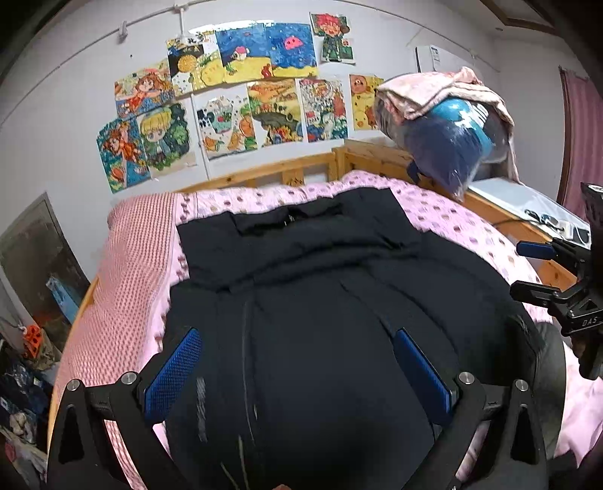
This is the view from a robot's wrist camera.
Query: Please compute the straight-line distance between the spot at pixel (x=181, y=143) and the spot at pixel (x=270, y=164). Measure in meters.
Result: 0.471 meters.
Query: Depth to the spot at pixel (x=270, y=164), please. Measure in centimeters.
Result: 111.3 centimeters.
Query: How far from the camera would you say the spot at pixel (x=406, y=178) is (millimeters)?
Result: 811 millimeters.
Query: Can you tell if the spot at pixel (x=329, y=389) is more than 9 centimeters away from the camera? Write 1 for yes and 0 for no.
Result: 1
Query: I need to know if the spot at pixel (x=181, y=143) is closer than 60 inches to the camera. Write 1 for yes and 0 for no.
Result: 1
